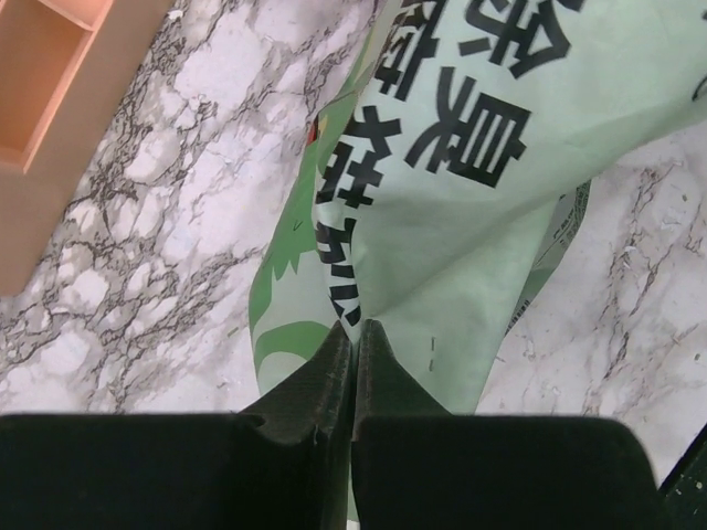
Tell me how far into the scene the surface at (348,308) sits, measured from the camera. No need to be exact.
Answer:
Around 14 cm.
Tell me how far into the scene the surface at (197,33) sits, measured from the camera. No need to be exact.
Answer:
Around 29 cm.
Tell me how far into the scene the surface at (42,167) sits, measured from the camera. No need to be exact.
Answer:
Around 27 cm.
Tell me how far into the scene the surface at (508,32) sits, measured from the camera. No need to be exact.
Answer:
Around 10 cm.
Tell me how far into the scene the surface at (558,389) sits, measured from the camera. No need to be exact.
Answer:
Around 28 cm.
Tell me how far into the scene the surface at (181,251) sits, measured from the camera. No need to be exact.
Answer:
Around 30 cm.
